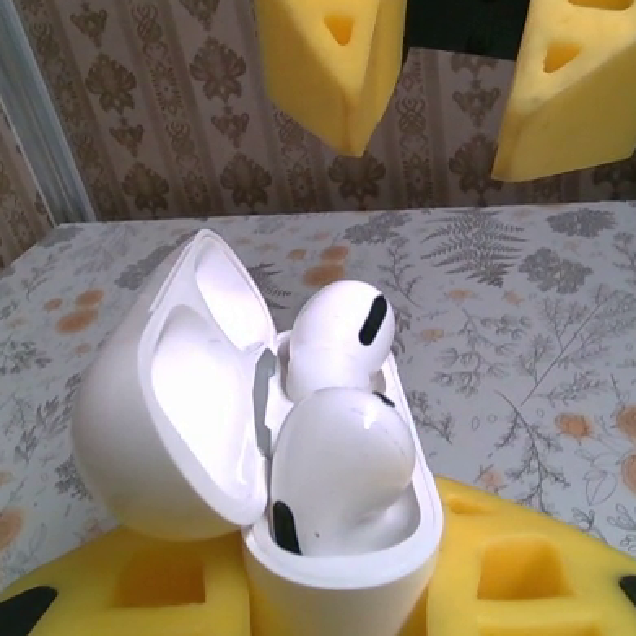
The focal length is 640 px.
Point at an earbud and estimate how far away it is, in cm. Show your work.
Location: (345, 449)
Opposite edges: (270, 471), (412, 471)
Apparent size = 412 − 270 = 142 px
Real size ≈ 1.4 cm
Depth = focal length × real size / apparent size = 640 × 1.4 / 142 = 6.3 cm
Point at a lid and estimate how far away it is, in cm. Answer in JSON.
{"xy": [205, 339], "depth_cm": 7.7}
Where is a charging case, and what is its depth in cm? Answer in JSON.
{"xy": [182, 404], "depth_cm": 6.3}
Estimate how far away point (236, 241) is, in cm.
68.5
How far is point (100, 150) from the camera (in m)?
0.809
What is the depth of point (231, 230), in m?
0.705
